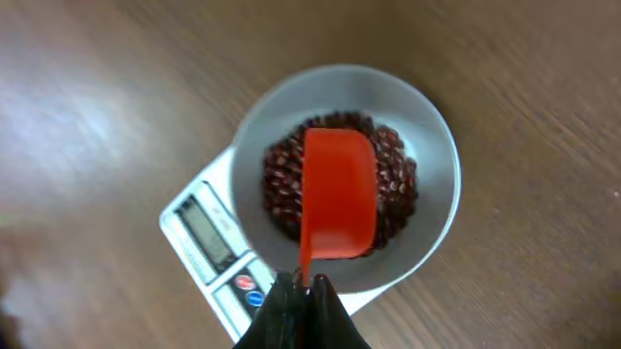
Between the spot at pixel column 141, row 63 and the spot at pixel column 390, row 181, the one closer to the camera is the spot at pixel column 390, row 181.
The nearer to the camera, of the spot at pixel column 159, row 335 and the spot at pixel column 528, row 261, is the spot at pixel column 528, row 261.
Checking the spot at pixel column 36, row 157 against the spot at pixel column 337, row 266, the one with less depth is the spot at pixel column 337, row 266.
